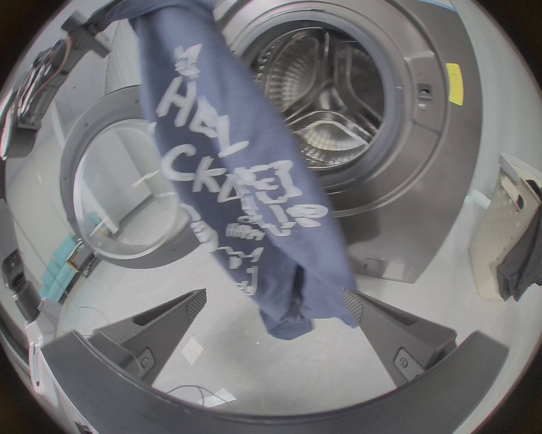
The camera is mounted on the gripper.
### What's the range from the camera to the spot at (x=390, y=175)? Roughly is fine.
19 centimeters

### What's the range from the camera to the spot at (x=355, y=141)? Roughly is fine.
43 centimeters

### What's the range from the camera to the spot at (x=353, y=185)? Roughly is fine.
24 centimeters

